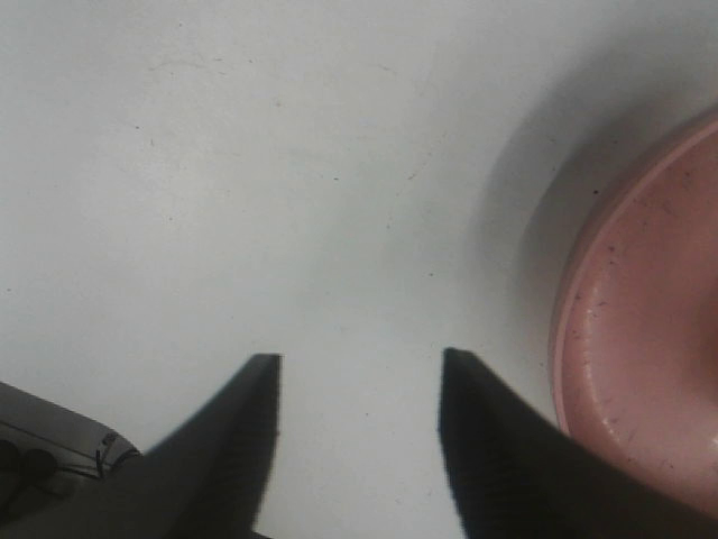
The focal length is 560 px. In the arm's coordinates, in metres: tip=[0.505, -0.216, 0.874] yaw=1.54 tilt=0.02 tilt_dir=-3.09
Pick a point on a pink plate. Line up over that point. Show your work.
Pink plate: pixel (640, 338)
Going straight down, the gripper lands at: (353, 227)
Offset right in the image ≈ 0.122 m
Offset up in the image ≈ -0.046 m
Image right, in the arm's axes = (cos(yaw), sin(yaw)) = (cos(1.54), sin(1.54)) = (0.031, 1.000)
Image up, in the arm's axes = (-sin(yaw), cos(yaw)) = (-1.000, 0.031)
Move = offset right × image right + offset up × image up = 0.122 × (0.031, 1.000) + (-0.046) × (-1.000, 0.031) = (0.050, 0.121) m
New position = tip + move = (0.505, -0.216) + (0.050, 0.121) = (0.555, -0.095) m
Length of the move = √(0.050² + 0.121²) = 0.131 m
Lined up already (within 0.02 m)? 0.131 ≥ 0.02, so no
